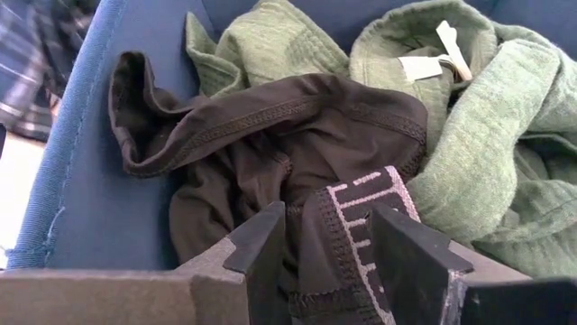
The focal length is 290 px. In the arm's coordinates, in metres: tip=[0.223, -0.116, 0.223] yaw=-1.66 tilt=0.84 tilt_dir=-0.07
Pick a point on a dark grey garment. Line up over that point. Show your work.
Dark grey garment: at (270, 144)
Spot straight below the gripper: (316, 223)
Offset right in the picture ≈ -0.021 m
Offset up in the picture ≈ 0.045 m
Picture right, in the arm's axes = (cos(yaw), sin(yaw)) = (cos(-1.66), sin(-1.66)) = (-0.089, -0.996)
Picture up, in the arm's axes = (-sin(yaw), cos(yaw)) = (0.996, -0.089)
Move = offset right × picture right + offset up × picture up = -0.021 × (-0.089, -0.996) + 0.045 × (0.996, -0.089) = (0.047, 0.017) m
Goal = tip + move = (0.223, -0.116) + (0.047, 0.017) = (0.270, -0.099) m
Distance to move = √(0.047² + 0.017²) = 0.050 m
Lined up to begin with (within 0.02 m)? 0.050 ≥ 0.02, so no
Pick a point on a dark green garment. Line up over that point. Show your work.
Dark green garment: at (487, 126)
Spot straight below the gripper: (316, 223)
Offset right in the picture ≈ 0.075 m
Offset up in the picture ≈ 0.039 m
Picture right, in the arm's axes = (cos(yaw), sin(yaw)) = (cos(-1.66), sin(-1.66)) = (-0.089, -0.996)
Picture up, in the arm's axes = (-sin(yaw), cos(yaw)) = (0.996, -0.089)
Move = offset right × picture right + offset up × picture up = 0.075 × (-0.089, -0.996) + 0.039 × (0.996, -0.089) = (0.032, -0.078) m
Goal = tip + move = (0.223, -0.116) + (0.032, -0.078) = (0.255, -0.194) m
Distance to move = √(0.032² + (-0.078)²) = 0.084 m
Lined up to begin with (within 0.02 m)? 0.084 ≥ 0.02, so no
